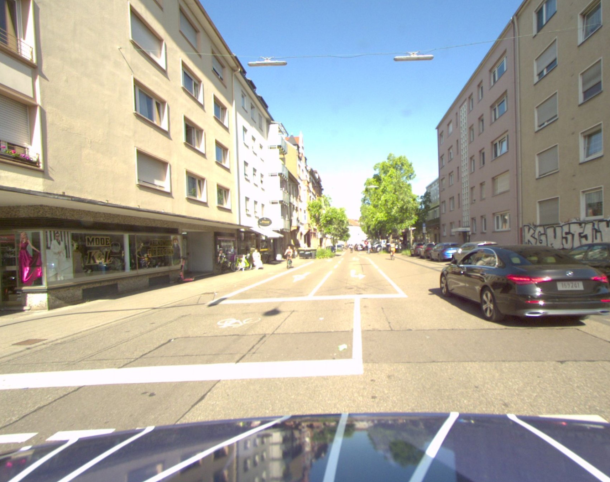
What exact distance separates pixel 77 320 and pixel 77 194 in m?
4.06

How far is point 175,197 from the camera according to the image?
16188 millimetres

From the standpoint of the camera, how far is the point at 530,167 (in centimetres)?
1832

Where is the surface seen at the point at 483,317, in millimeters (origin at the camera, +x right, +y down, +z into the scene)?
(3866, 1653, 6471)

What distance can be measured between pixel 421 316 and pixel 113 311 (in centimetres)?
854

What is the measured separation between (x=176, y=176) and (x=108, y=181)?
14.3 ft

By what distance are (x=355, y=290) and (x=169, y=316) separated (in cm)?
577

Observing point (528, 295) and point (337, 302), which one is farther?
point (337, 302)

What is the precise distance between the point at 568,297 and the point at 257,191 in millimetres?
26647

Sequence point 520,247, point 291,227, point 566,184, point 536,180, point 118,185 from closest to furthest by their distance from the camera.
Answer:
1. point 118,185
2. point 566,184
3. point 536,180
4. point 520,247
5. point 291,227

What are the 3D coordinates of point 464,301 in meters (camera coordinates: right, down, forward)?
(3.98, 1.50, 7.54)

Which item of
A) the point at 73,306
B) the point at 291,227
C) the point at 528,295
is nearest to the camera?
the point at 528,295

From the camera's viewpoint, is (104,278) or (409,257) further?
(409,257)

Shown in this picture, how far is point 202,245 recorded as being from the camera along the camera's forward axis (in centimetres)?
1988

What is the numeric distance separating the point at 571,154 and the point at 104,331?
1984 centimetres

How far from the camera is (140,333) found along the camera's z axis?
24.0 ft

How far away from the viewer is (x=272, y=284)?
14875mm

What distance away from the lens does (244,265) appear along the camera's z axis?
22690mm

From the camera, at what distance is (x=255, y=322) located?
7440 millimetres

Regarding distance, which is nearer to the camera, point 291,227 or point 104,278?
point 104,278

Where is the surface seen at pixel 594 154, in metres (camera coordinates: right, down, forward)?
(13.48, -4.04, 13.55)

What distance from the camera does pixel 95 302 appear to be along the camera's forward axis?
1124 centimetres

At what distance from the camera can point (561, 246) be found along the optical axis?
15379mm
